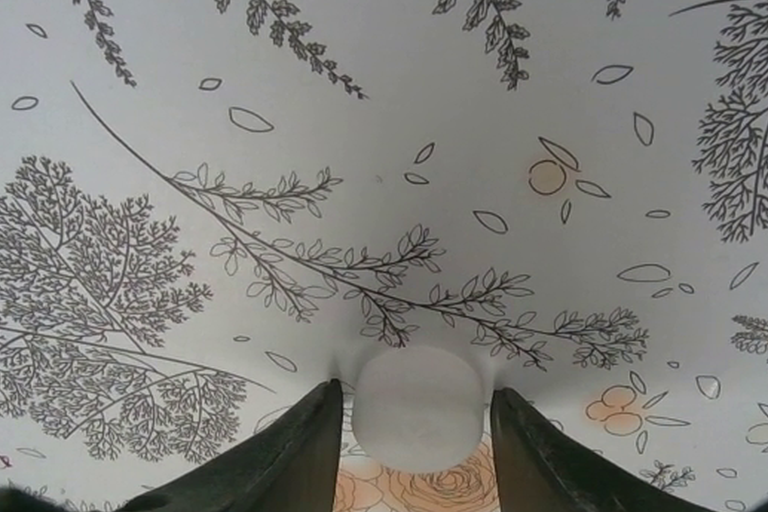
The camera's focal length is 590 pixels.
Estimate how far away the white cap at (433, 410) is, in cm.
14.4
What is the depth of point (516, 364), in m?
0.14
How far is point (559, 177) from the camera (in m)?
0.12
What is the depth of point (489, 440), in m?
0.16
